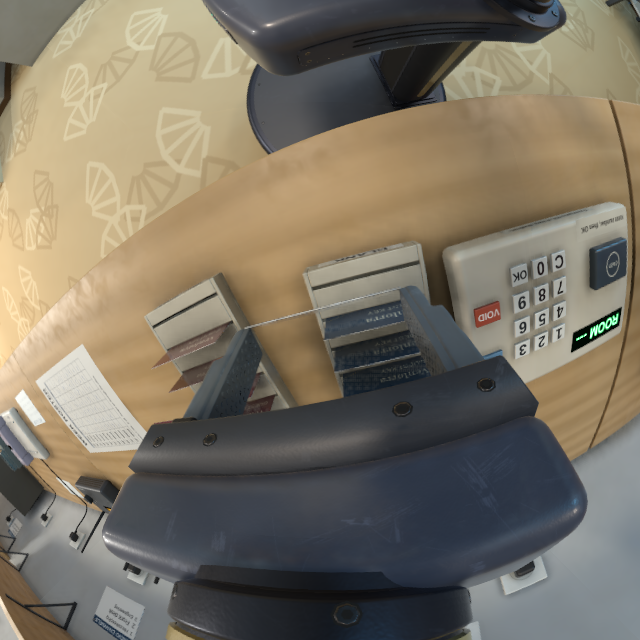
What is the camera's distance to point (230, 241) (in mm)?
238

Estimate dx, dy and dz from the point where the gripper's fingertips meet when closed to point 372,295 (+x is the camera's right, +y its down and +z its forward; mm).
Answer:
(23, -14, -18)

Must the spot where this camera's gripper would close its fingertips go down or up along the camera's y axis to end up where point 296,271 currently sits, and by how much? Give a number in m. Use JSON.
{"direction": "up", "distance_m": 0.046}

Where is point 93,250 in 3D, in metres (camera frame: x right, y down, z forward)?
(-1.162, -0.357, 1.060)

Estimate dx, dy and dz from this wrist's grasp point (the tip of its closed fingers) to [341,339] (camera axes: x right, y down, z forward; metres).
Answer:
(0.015, 0.016, 0.091)

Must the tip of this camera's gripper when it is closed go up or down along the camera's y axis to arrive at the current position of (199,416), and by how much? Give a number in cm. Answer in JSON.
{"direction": "down", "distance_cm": 3.5}

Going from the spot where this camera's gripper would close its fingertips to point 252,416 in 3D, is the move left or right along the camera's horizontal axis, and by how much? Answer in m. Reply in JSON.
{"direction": "left", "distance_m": 0.022}

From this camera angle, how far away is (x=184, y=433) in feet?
0.232

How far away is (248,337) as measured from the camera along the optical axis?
0.499 ft

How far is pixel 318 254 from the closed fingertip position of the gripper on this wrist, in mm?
102

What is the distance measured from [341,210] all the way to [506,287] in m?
0.158

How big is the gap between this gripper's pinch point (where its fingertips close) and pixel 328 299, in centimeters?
7.9

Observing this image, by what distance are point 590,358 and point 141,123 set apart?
1.575m

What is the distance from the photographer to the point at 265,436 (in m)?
0.063

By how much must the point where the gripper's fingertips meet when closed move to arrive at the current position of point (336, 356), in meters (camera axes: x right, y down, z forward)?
(0.011, 0.030, 0.082)

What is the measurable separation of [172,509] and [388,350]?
0.650 ft

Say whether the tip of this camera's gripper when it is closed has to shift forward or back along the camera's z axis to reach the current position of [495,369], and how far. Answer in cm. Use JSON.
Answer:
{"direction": "back", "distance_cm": 9.8}
